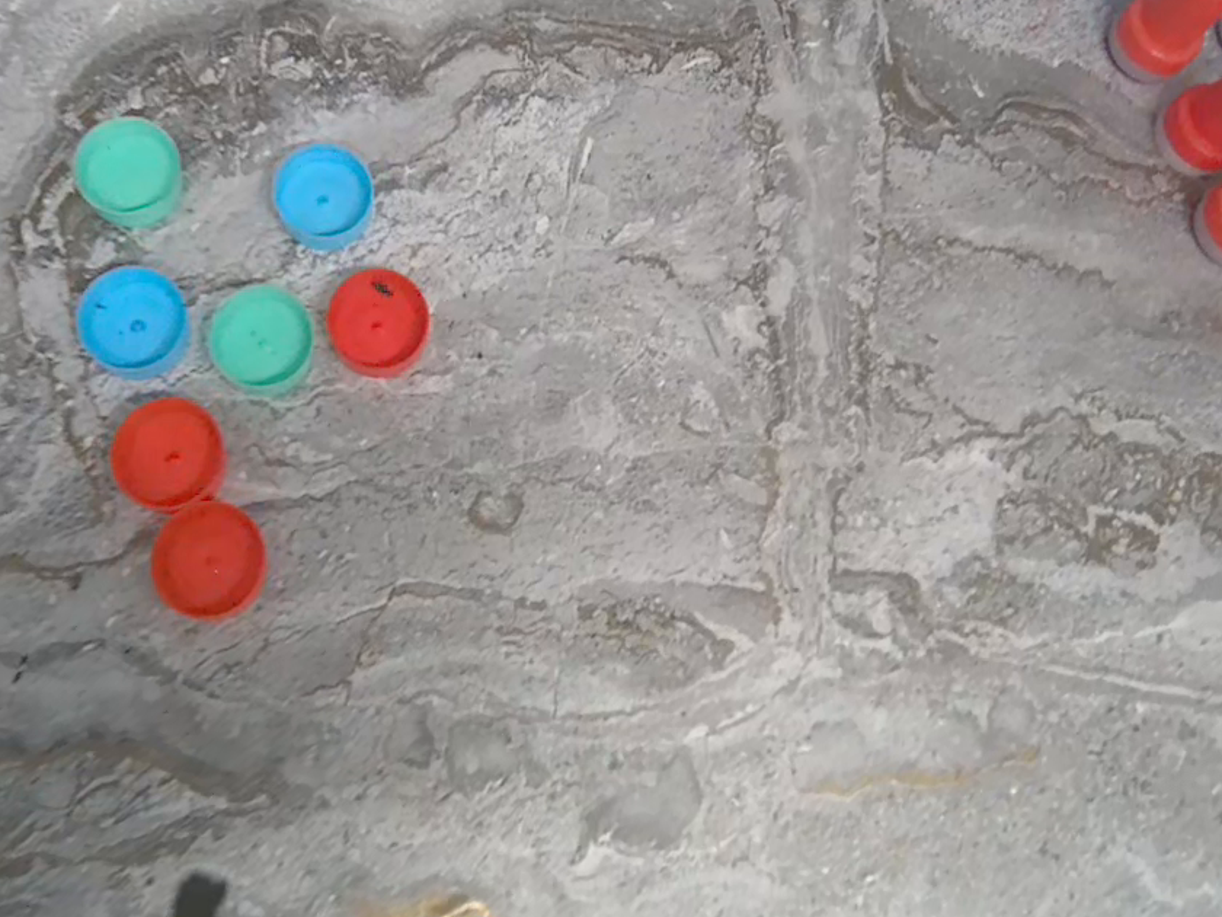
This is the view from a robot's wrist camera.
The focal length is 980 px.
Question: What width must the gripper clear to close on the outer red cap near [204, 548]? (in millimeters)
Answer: 26mm.

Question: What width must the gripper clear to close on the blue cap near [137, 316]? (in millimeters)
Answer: 27mm.

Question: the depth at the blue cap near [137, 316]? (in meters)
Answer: 0.249m.

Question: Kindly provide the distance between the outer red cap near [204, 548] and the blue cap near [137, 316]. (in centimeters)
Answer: 6.0cm.

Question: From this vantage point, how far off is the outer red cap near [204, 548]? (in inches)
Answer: 9.3in.

